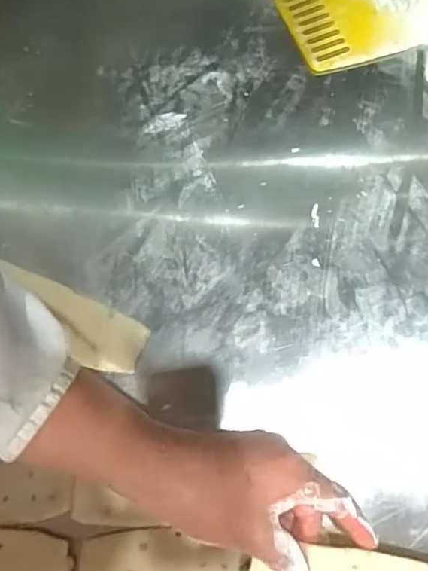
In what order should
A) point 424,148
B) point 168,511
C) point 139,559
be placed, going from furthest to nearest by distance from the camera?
point 424,148 → point 139,559 → point 168,511

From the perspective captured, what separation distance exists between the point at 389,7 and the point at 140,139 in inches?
11.79

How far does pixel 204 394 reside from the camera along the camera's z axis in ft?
1.576

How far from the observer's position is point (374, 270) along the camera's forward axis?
48.4 centimetres

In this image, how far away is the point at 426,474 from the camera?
453mm

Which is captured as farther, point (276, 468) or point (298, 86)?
point (298, 86)

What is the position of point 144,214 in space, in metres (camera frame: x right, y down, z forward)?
(-0.064, -0.069, 0.522)

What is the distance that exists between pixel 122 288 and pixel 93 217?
0.255ft

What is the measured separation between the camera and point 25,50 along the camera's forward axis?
59.0 centimetres

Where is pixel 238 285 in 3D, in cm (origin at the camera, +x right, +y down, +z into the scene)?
(2.3, -0.3, 49.4)

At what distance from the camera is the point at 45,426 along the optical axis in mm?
318

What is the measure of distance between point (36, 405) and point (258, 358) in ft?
0.708

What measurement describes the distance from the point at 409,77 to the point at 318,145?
0.404 ft

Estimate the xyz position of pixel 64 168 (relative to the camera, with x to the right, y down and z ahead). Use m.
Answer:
(-0.144, -0.117, 0.547)

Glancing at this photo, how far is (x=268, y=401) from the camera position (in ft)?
1.572

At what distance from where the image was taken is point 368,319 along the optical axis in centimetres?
47.6

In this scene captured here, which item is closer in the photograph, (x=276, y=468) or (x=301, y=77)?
(x=276, y=468)

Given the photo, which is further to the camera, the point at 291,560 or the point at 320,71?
the point at 320,71

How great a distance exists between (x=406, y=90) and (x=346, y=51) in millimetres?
74

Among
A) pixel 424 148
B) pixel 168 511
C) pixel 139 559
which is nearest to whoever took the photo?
pixel 168 511

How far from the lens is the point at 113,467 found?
12.75 inches

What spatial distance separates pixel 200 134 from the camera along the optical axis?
536 mm

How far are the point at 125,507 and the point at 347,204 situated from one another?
1.024 ft
